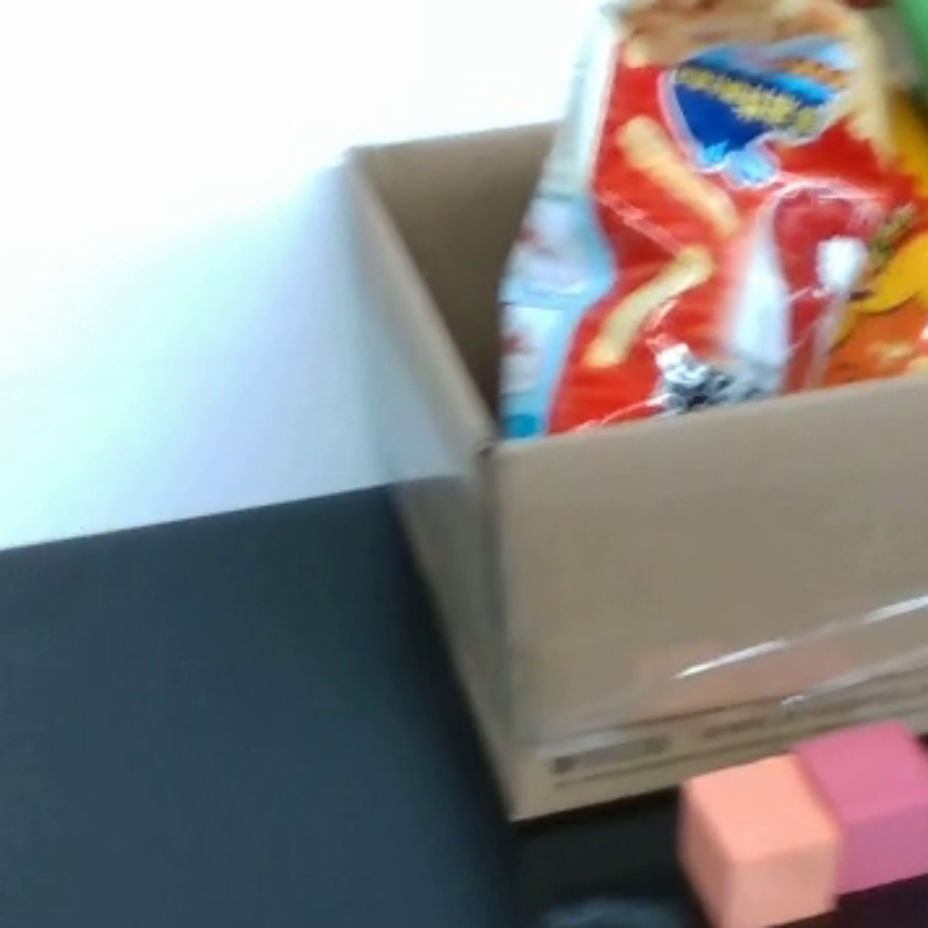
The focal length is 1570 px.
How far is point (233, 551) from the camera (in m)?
0.652
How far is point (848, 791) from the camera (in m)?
0.486
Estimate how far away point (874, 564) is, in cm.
48.5
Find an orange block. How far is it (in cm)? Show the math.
Location: (759, 840)
Opposite edges: (740, 766), (779, 923)
Apparent size = √((779 − 740)² + (923 − 766)²) = 162 px
Actual size ≈ 4.9 cm
Distance = focal length × actual size / apparent size = 1570 × 4.9 / 162 = 47.5 cm
